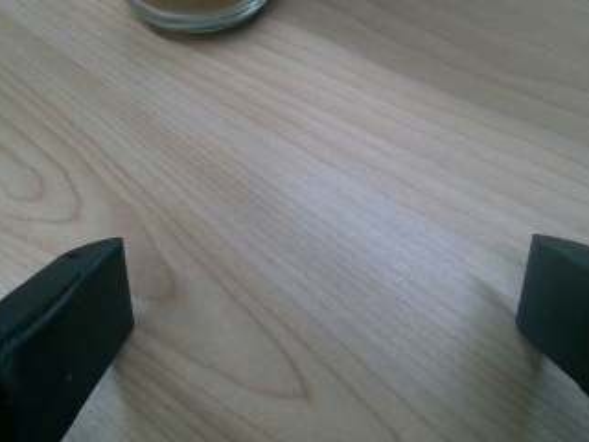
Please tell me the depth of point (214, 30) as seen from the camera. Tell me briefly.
About 17.6 centimetres from the camera.
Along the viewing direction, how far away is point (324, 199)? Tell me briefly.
Estimated at 14.1 centimetres.
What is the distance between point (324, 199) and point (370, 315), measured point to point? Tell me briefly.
Roughly 4.2 centimetres in a straight line.
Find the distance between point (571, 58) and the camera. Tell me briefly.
Close to 17.5 centimetres.
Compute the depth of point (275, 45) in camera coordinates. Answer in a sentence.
It's roughly 17.5 centimetres from the lens.
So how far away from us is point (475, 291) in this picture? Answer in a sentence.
It's roughly 12.7 centimetres from the lens.
